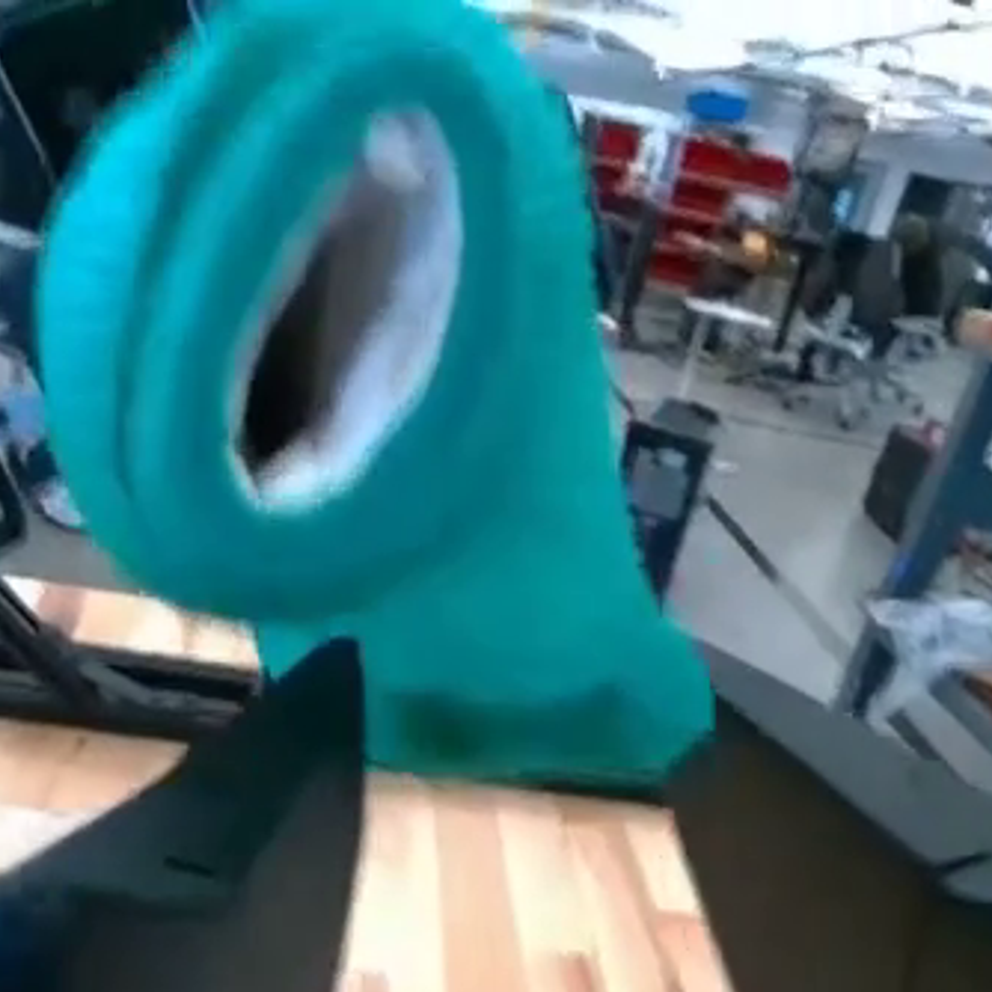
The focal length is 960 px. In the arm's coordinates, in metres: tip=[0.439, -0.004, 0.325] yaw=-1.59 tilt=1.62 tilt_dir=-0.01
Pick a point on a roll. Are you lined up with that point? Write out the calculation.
Roll: pixel (328, 384)
Where the gripper would land if lowered vertically: below the image
Error right in the image ≈ -0.026 m
Error up in the image ≈ -0.022 m (as if seen from straight overhead; perspective puts the point's pixel above the landing spot)
Image right, in the arm's axes = (cos(yaw), sin(yaw)) = (cos(-1.59), sin(-1.59)) = (-0.019, -1.000)
Image up, in the arm's axes = (-sin(yaw), cos(yaw)) = (1.000, -0.019)
Move = error right × image right + error up × image up = -0.026 × (-0.019, -1.000) + (-0.022) × (1.000, -0.019) = (-0.022, 0.026) m
Goal = tip + move = (0.439, -0.004) + (-0.022, 0.026) = (0.417, 0.022) m
Distance to move = √((-0.022)² + 0.026²) = 0.034 m
Lined up (within 0.02 m)? 0.034 ≥ 0.02, so no
